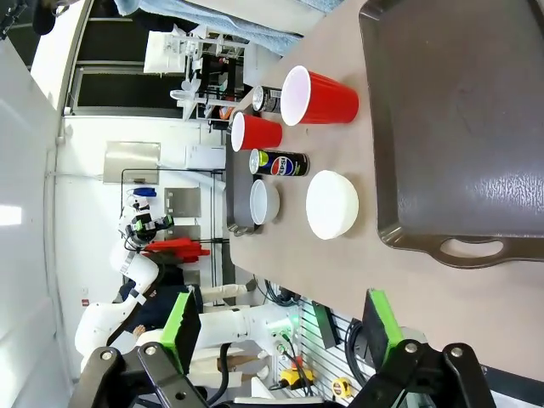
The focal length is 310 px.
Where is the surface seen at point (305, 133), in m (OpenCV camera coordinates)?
(0.062, -0.165, 0.641)

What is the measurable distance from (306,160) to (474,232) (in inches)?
15.63

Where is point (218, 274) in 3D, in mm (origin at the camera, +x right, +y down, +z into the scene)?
(-749, 840, 3926)

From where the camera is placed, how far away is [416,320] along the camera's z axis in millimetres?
375

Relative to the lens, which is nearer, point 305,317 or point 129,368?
point 129,368

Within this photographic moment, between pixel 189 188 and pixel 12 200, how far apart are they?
2.14 metres

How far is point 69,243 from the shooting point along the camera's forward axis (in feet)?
10.34

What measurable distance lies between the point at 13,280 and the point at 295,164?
2.87 meters

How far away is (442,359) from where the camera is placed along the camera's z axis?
0.08m

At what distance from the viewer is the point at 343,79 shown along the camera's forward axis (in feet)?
1.69

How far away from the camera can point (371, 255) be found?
462 mm

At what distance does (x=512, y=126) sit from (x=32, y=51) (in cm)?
435.9

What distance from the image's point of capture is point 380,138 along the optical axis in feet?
1.35

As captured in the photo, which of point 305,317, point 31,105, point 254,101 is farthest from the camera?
point 31,105

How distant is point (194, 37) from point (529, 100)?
9.173 feet

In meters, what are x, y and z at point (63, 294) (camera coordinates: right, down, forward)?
(-2.634, 1.038, 3.085)

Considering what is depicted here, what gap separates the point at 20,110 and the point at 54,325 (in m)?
2.42

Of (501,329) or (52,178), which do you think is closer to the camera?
(501,329)

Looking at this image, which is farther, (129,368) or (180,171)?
(180,171)

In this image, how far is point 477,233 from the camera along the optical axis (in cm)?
29.3

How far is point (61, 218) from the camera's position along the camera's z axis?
10.245 ft

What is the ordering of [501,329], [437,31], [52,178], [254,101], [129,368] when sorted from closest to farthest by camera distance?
1. [129,368]
2. [501,329]
3. [437,31]
4. [254,101]
5. [52,178]

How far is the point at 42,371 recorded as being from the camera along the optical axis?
7.384 feet
